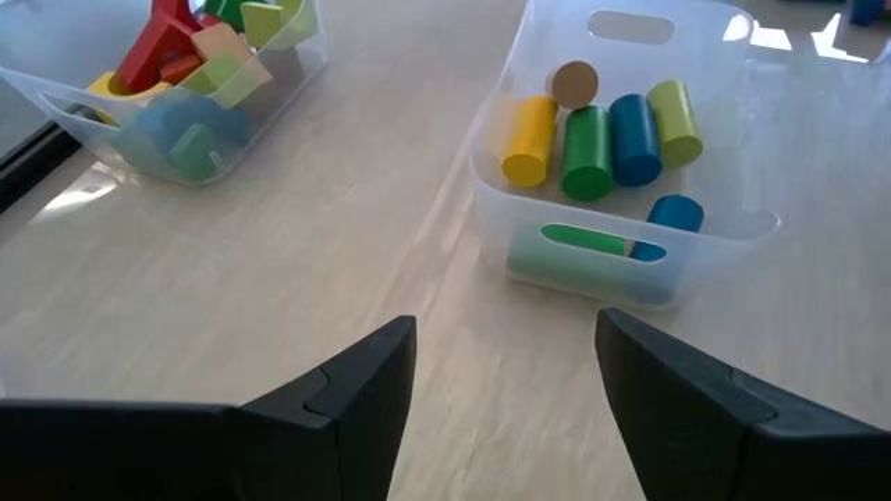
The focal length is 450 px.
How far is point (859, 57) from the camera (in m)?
0.38
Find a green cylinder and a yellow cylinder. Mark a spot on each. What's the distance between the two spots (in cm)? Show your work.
Green cylinder: at (586, 181), depth ≈ 27.9 cm
Yellow cylinder: at (524, 164), depth ≈ 28.8 cm
Gap across the image ≈ 3.9 cm
Depth gap = 28.8 - 27.9 = 0.9 cm
Total distance = sqrt(gap across the image^2 + depth gap^2) = sqrt(3.9^2 + 0.9^2) = 4.0 cm
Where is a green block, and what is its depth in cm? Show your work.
Location: (192, 148)
Opposite edges: (190, 127), (193, 181)
Span in pixels = sqrt((193 - 190)^2 + (181 - 127)^2) = 54 px
True span ≈ 3.8 cm
Distance = focal length * true span / span in pixels = 450 * 3.8 / 54 = 31.7 cm
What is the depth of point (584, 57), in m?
0.32
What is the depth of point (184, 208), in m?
0.31
